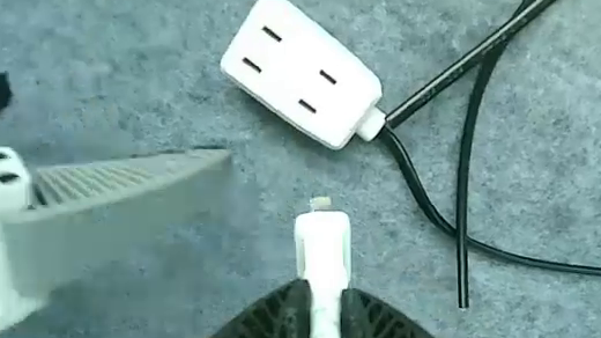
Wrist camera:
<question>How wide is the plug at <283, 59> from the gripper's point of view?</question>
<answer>3.1 cm.</answer>
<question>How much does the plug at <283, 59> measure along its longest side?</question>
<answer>5.7 cm.</answer>
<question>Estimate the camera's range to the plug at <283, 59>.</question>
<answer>17.0 cm.</answer>
